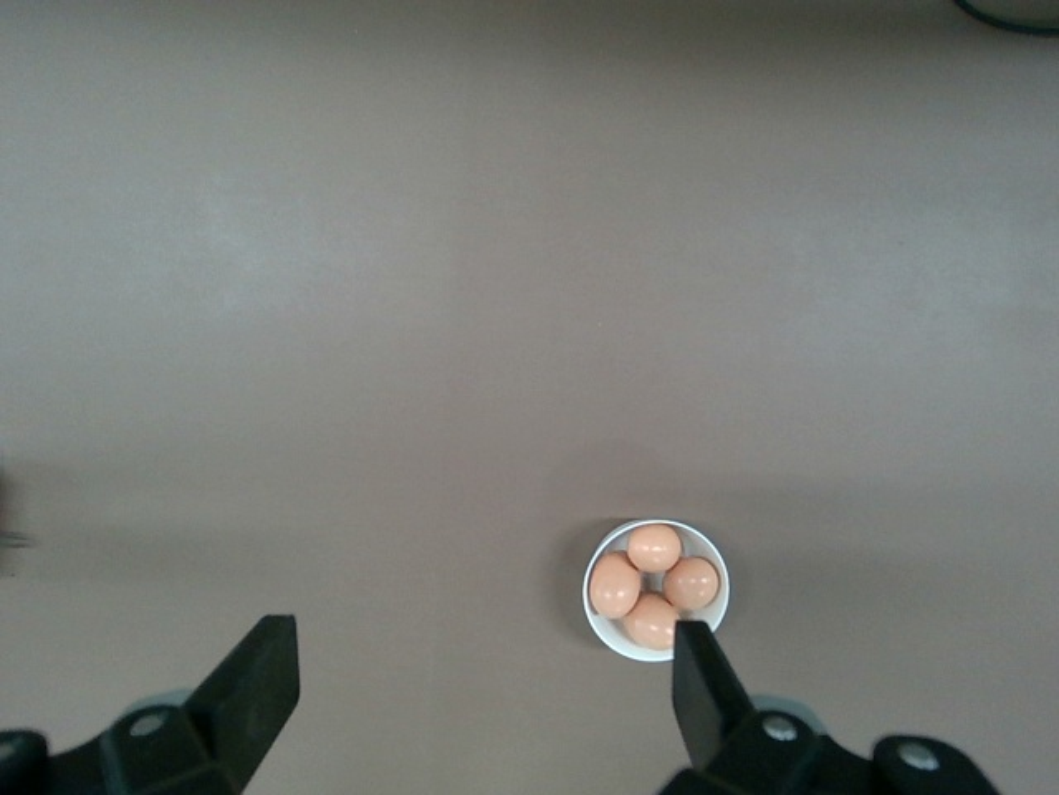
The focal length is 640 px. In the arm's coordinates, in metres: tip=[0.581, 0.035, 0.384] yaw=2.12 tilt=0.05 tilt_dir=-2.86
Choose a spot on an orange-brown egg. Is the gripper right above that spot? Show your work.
Orange-brown egg: pixel (616, 580)
Where the gripper would land: (510, 440)
Error right in the image ~ 0.084 m
Error up in the image ~ -0.109 m
Image right, in the arm's axes = (cos(yaw), sin(yaw)) = (cos(2.12), sin(2.12)) = (-0.522, 0.853)
Image up, in the arm's axes = (-sin(yaw), cos(yaw)) = (-0.853, -0.522)
Move = error right * image right + error up * image up = 0.084 * (-0.522, 0.853) + (-0.109) * (-0.853, -0.522) = (0.049, 0.129) m
New position = tip + move = (0.581, 0.035) + (0.049, 0.129) = (0.630, 0.164) m
Distance to move = sqrt(0.049**2 + 0.129**2) = 0.138 m
Lined up (within 0.02 m)? 0.138 >= 0.02, so no
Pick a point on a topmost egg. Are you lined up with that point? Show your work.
Topmost egg: pixel (652, 542)
Where the gripper would land: (510, 440)
Error right in the image ~ 0.113 m
Error up in the image ~ -0.078 m
Image right, in the arm's axes = (cos(yaw), sin(yaw)) = (cos(2.12), sin(2.12)) = (-0.522, 0.853)
Image up, in the arm's axes = (-sin(yaw), cos(yaw)) = (-0.853, -0.522)
Move = error right * image right + error up * image up = 0.113 * (-0.522, 0.853) + (-0.078) * (-0.853, -0.522) = (0.008, 0.137) m
New position = tip + move = (0.581, 0.035) + (0.008, 0.137) = (0.589, 0.172) m
Distance to move = sqrt(0.008**2 + 0.137**2) = 0.137 m
Lined up (within 0.02 m)? 0.137 >= 0.02, so no
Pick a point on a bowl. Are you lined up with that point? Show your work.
Bowl: pixel (697, 545)
Where the gripper would land: (510, 440)
Error right in the image ~ 0.154 m
Error up in the image ~ -0.087 m
Image right, in the arm's axes = (cos(yaw), sin(yaw)) = (cos(2.12), sin(2.12)) = (-0.522, 0.853)
Image up, in the arm's axes = (-sin(yaw), cos(yaw)) = (-0.853, -0.522)
Move = error right * image right + error up * image up = 0.154 * (-0.522, 0.853) + (-0.087) * (-0.853, -0.522) = (-0.006, 0.177) m
New position = tip + move = (0.581, 0.035) + (-0.006, 0.177) = (0.575, 0.212) m
Distance to move = sqrt((-0.006)**2 + 0.177**2) = 0.177 m
Lined up (within 0.02 m)? 0.177 >= 0.02, so no
